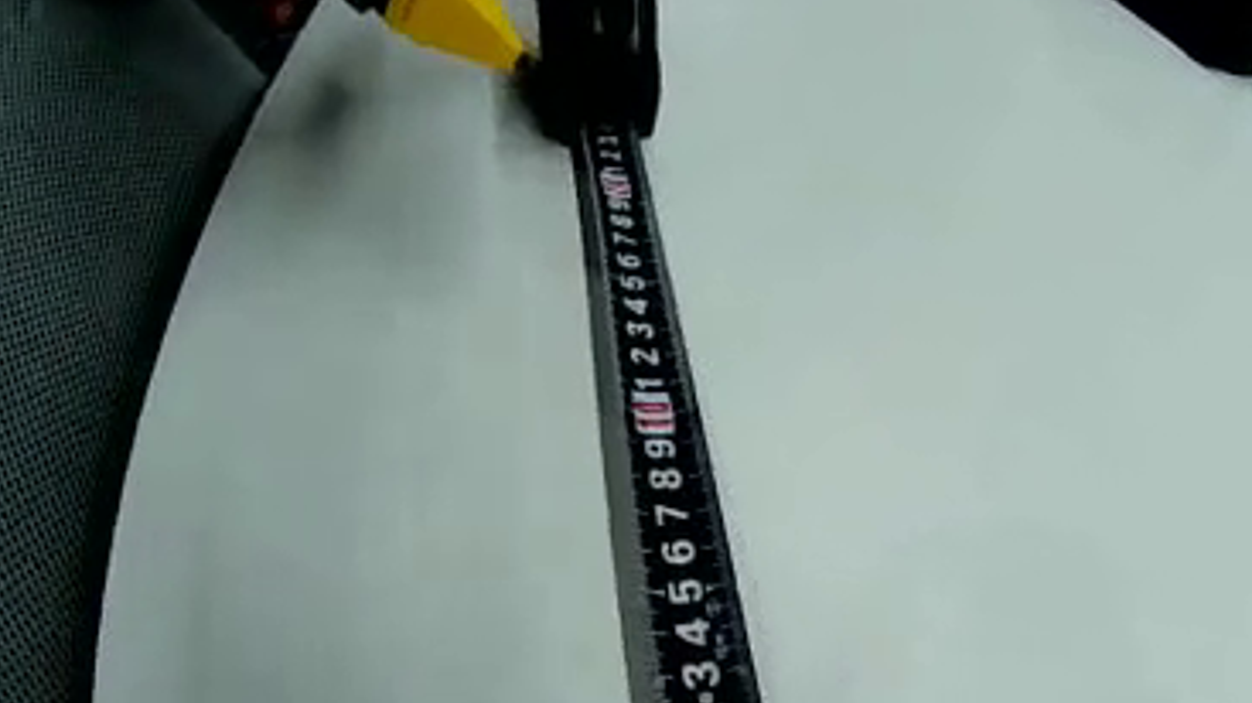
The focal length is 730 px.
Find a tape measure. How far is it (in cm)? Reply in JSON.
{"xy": [687, 646], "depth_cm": 15.3}
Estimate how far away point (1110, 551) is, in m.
0.173
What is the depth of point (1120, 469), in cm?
18.7
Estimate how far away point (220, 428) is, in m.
0.204
